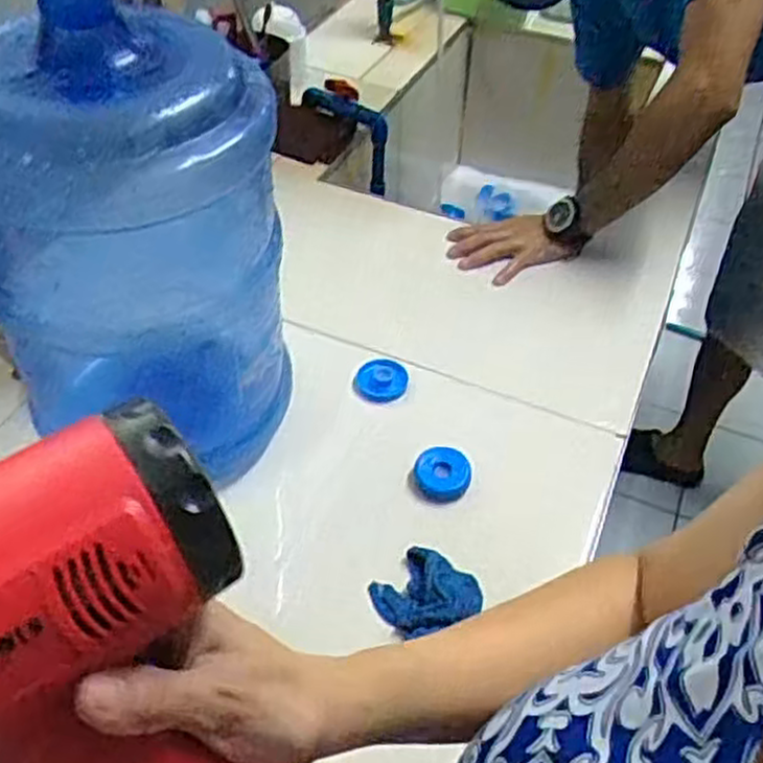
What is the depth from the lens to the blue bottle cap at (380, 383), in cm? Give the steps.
Edges: (352, 380), (408, 380)
True size across the line of sight ≈ 6.4 cm
Apparent size = 408 - 352 = 56 px
Focal length ≈ 800 px
Depth = focal length * true size / apparent size = 800 * 6.4 / 56 = 91.4 cm
